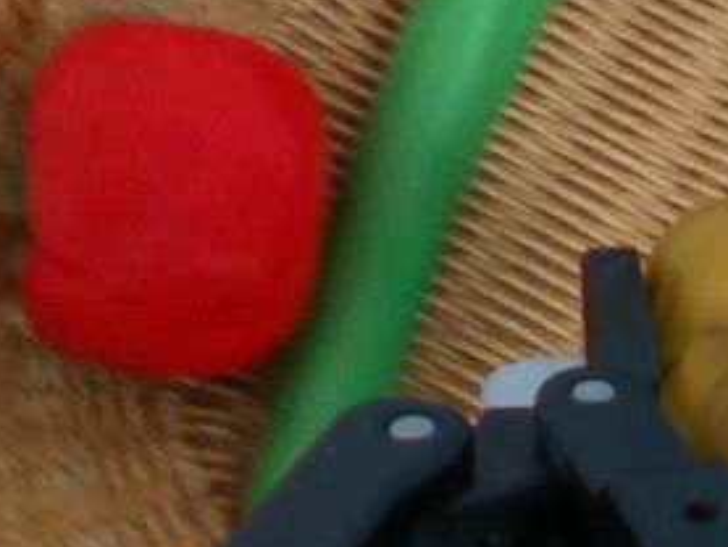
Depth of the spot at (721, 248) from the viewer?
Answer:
7.4 inches
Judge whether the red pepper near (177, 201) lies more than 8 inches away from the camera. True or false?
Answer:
True
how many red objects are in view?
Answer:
Just one
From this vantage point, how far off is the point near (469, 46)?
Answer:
14.8 inches
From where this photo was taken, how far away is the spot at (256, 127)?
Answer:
13.2 inches
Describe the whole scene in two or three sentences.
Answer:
A rounded red object sits next to a long green stick-like object on a ribbed, woven-looking tan surface. Dark gripper parts come in from the bottom, and a lumpy yellowish-brown object is partly visible at the right edge.
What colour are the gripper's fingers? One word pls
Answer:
Black
